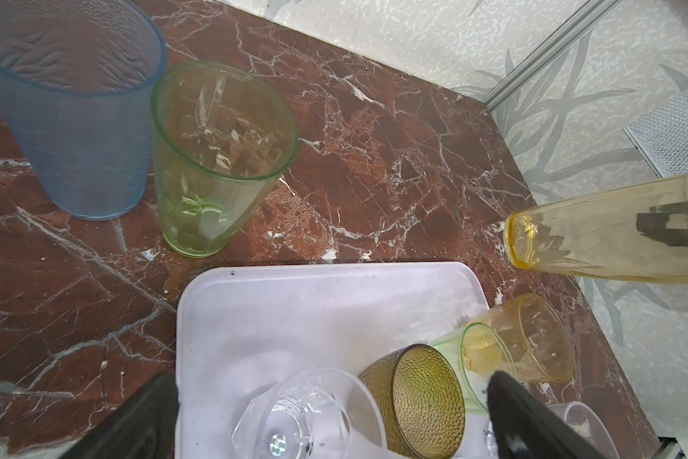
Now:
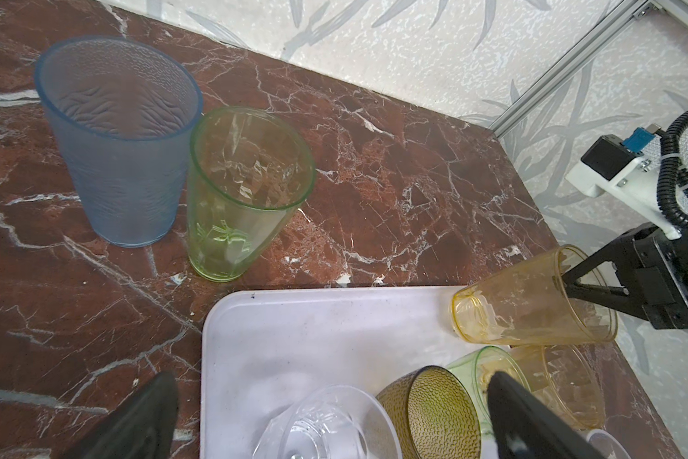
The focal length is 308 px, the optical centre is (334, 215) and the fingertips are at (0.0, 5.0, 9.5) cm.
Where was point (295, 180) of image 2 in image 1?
[275, 147]
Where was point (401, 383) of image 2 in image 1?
[386, 362]
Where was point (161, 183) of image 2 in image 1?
[122, 148]
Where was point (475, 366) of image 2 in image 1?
[461, 342]
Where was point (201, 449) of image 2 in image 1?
[177, 432]
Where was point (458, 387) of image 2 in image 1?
[444, 365]
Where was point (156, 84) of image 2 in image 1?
[113, 32]
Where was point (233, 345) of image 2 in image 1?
[211, 324]
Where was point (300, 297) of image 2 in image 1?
[283, 274]
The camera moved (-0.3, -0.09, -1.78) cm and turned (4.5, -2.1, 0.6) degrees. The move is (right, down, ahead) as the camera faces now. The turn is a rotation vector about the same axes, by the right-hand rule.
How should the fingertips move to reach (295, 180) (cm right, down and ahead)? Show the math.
Same point in image 1: (275, 147)
Lens distortion: small
With the camera's turn undone = (275, 147) rotated by (-4.5, 2.1, -0.6) degrees = (287, 173)
Parallax in x = 287 - 295 = -8 px, too small to triangulate
Estimated depth: about 23.5 cm
Right of the camera: about -3.0 cm
Down from the camera: about -2.5 cm
Offset = (right, down, depth) - fingertips = (-3.0, -2.5, 23.5) - (0.0, 5.0, 9.5) = (-3.0, -7.5, 14.0) cm
Is that point where the fingertips would close? no
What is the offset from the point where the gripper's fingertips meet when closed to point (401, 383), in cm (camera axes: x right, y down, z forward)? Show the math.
Same point in image 1: (386, 362)
Lens distortion: small, but non-square pixels can throw off triangulation
Estimated depth: about 24.9 cm
Right of the camera: about 5.4 cm
Down from the camera: about 12.7 cm
Offset = (right, down, depth) - fingertips = (5.4, 12.7, 24.9) - (0.0, 5.0, 9.5) = (5.4, 7.7, 15.4) cm
Is that point where the fingertips would close? no
